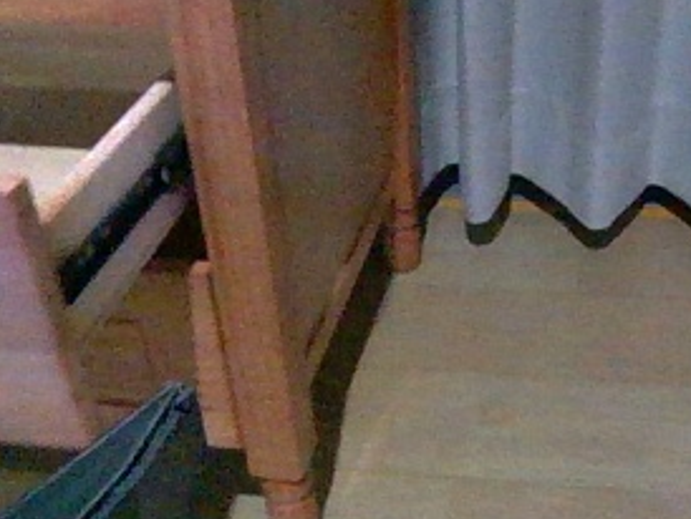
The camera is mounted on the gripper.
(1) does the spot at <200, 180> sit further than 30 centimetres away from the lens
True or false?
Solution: true
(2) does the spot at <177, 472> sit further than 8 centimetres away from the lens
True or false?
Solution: true
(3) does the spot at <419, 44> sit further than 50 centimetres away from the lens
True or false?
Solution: true
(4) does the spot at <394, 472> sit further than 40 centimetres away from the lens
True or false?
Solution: true
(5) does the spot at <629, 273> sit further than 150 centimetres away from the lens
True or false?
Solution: false
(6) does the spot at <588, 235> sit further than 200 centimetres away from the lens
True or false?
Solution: false
